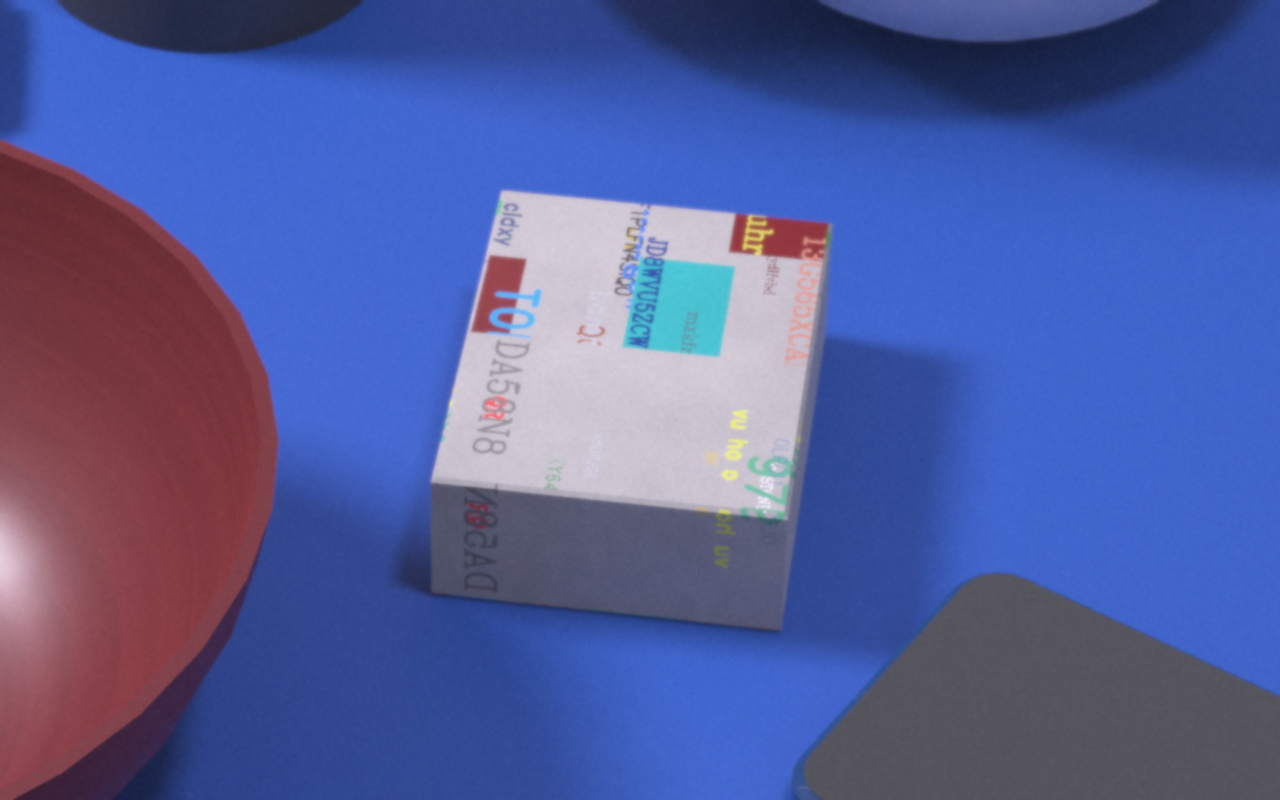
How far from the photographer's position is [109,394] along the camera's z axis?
31.53 inches

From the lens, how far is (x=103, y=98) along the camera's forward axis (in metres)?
0.923

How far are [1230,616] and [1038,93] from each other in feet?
0.522

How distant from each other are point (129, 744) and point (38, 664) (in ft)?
0.291

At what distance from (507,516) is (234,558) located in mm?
67

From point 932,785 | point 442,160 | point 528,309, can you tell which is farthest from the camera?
point 442,160

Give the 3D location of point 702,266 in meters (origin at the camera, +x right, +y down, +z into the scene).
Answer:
(0.012, -0.025, 0.841)

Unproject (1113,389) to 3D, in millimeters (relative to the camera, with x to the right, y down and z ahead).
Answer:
(92, -2, 861)

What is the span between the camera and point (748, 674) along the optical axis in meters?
0.800

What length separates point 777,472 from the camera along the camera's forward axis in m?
0.798

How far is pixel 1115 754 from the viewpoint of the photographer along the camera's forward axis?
77.6cm

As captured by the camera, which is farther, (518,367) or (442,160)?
(442,160)

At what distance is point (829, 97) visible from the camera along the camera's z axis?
92.9 cm

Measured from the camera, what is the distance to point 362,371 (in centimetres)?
86.0

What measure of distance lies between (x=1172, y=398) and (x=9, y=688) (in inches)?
9.19

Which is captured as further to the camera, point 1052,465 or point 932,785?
point 1052,465

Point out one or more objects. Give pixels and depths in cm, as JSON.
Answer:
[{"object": "box", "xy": [633, 411], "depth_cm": 80.9}]

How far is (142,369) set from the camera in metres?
0.795
